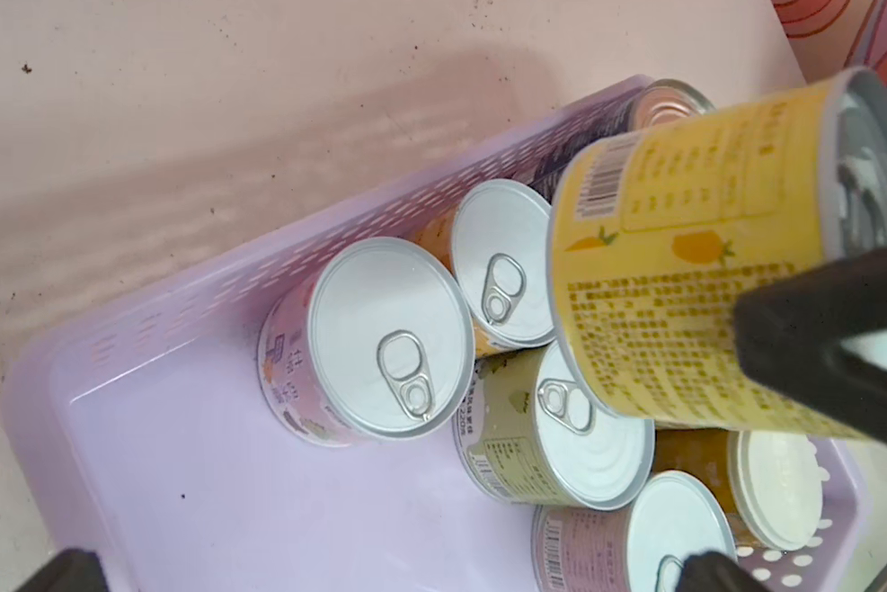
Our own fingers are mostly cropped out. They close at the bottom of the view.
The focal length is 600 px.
What is the larger can at <701, 206>'s position relative to the fingertips, in the tool frame? Report lengths in m. Tell me briefly. It needs 0.069 meters right, 0.034 meters up and 0.061 meters forward.
Could you work out how far sideways the hand must move to line up with the small can at <365, 368>? Report lengths in m. Reply in plain English. 0.009 meters left to line up with the small can at <365, 368>.
What's the remaining forward stroke to the small can at <365, 368>? Report lengths in m. Tell me briefly. Around 0.122 meters to go.
